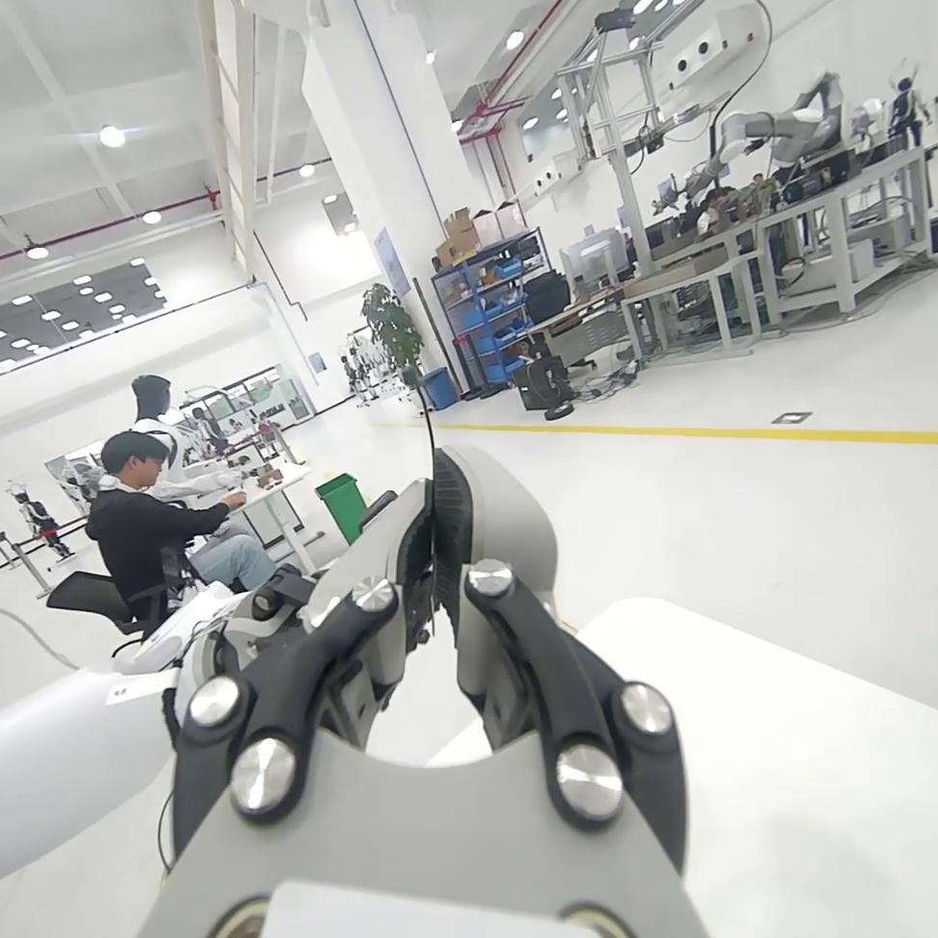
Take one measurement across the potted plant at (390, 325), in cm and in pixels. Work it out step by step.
Real size ~ 118.8 cm
Opposite edges: (367, 290), (418, 367)
Size in pixels = sqrt((418 - 367)**2 + (367 - 290)**2) = 92 px
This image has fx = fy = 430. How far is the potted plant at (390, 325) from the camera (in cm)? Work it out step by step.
Depth = focal length * real size / size in pixels = 430 * 118.8 / 92 = 555.3 cm
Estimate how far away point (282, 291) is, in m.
6.690
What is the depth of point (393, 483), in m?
3.673
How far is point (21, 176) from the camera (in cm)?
468.9
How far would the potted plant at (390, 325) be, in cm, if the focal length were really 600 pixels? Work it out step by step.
Depth = focal length * real size / size in pixels = 600 * 118.8 / 92 = 774.8 cm
